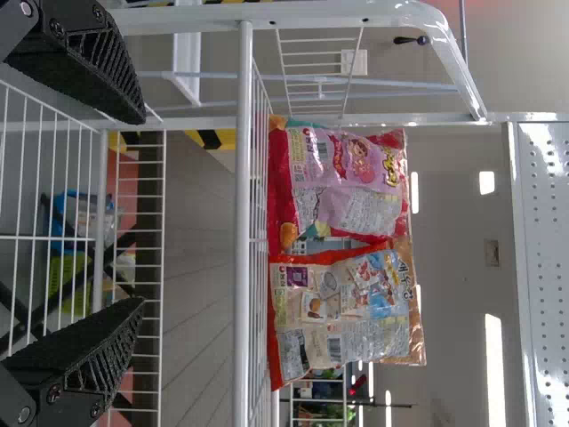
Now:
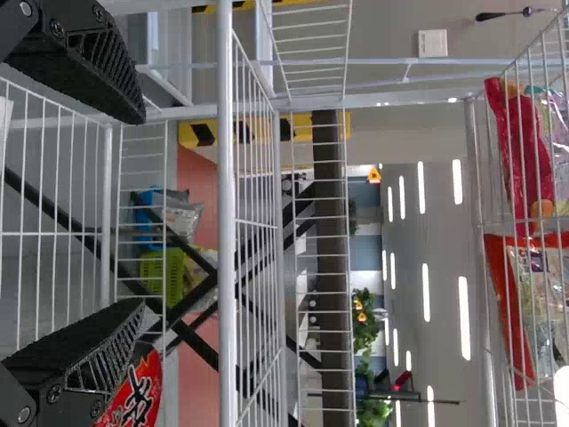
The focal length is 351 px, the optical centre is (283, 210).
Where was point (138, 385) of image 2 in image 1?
hidden
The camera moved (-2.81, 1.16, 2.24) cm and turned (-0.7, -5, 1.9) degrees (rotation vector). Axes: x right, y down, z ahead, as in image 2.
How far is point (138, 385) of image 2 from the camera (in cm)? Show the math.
In image 1: hidden, so can't triangulate
Estimated depth ≈ 41.7 cm
